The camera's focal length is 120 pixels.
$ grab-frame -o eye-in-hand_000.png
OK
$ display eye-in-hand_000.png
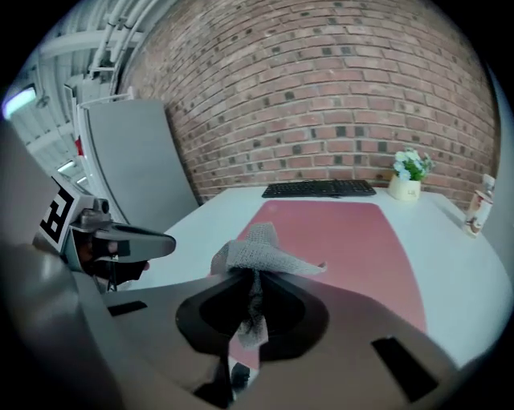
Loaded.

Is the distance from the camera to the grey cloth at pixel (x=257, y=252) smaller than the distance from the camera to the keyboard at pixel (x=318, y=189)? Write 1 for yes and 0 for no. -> 1
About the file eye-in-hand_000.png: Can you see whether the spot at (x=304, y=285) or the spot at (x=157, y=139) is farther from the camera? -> The spot at (x=157, y=139).
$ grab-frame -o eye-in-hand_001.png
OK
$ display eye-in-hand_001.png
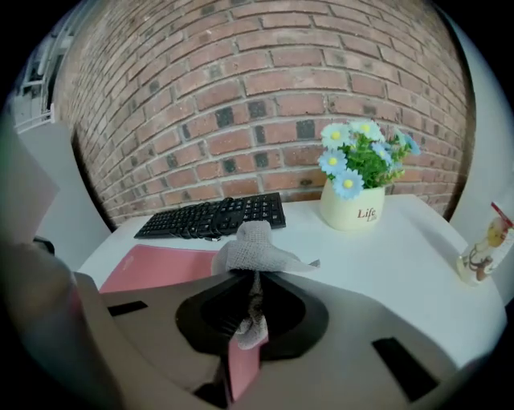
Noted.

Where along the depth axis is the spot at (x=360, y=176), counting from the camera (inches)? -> 4.3 inches.
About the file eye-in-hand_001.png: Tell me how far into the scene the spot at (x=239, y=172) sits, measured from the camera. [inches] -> 12.1 inches.
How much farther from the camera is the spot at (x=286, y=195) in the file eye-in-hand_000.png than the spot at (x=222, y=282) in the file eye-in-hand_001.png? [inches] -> 15.5 inches.
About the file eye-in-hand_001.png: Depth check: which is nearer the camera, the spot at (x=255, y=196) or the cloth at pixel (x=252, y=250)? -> The cloth at pixel (x=252, y=250).
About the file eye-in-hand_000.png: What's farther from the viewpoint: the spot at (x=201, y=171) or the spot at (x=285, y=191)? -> The spot at (x=201, y=171).
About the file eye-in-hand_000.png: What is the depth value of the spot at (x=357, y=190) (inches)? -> 14.0 inches.
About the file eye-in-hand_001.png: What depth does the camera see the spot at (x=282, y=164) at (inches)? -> 11.2 inches.
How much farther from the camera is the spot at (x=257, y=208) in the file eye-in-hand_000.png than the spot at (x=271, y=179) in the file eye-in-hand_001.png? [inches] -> 5.3 inches.
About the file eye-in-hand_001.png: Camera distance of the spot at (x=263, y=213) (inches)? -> 9.3 inches.
